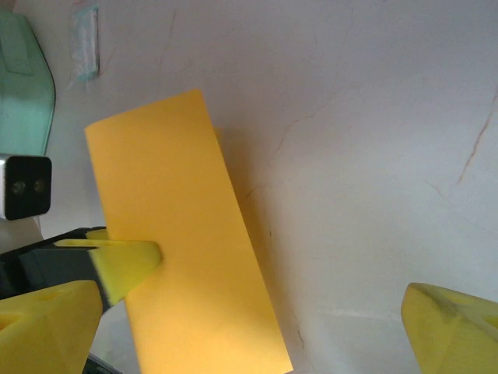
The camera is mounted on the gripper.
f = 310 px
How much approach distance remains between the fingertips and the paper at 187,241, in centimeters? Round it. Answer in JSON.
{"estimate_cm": 9}
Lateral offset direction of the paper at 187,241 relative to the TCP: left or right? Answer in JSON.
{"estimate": "left"}
